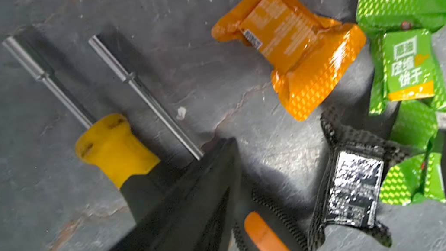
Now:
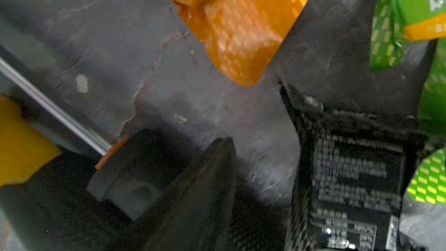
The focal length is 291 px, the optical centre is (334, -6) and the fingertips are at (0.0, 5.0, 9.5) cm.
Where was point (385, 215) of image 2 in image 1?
[369, 200]
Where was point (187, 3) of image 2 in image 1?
[282, 70]
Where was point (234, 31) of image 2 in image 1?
[302, 87]
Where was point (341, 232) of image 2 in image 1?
[344, 213]
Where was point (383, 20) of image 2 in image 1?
[377, 89]
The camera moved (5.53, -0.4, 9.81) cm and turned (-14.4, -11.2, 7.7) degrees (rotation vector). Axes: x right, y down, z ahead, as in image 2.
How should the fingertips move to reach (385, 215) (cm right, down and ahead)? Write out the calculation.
In image 1: (369, 200)
Lens distortion: small
With the camera's turn undone = (369, 200) rotated by (14.4, 11.2, -7.7) degrees = (441, 103)
Shift in y = 103 - 215 = -112 px
Pixels from centre = 103 - (-6) = 109 px
Depth = (focal length * move down - pixels from centre * move ahead) / shift = (291 * (-0.4) - 109 * 9.81) / (-112) = (-116.4 - 1069.29) / (-112) = -1185.69 / (-112) = 10.6 cm
Right of the camera ~ 1.9 cm
Down from the camera ~ 7.6 cm
Offset = (right, down, depth) - fingertips = (1.9, 7.6, 10.6) - (0.0, 5.0, 9.5) = (1.9, 2.6, 1.1) cm
Between the fingers? no
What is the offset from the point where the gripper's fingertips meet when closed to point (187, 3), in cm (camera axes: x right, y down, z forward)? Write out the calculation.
In image 1: (282, 70)
Lens distortion: small
With the camera's turn undone = (282, 70) rotated by (14.4, 11.2, -7.7) degrees = (346, -3)
Shift in x = 346 - 187 = 159 px
Pixels from centre = 346 - 334 = 12 px
Depth = (focal length * move right - pixels from centre * move ahead) / shift = (291 * 5.53 - 12 * 9.81) / 159 = (1609.23 - 117.72) / 159 = 1491.51 / 159 = 9.4 cm
Right of the camera = (x - centre x) * depth / focal length = (187 - 334) * 9.4 / 291 = -4.7 cm
Down from the camera = (y - centre y) * depth / focal length = (3 - (-6)) * 9.4 / 291 = 0.3 cm
Offset = (right, down, depth) - fingertips = (-4.7, 0.3, 9.4) - (0.0, 5.0, 9.5) = (-4.7, -4.7, -0.1) cm
Between the fingers? no
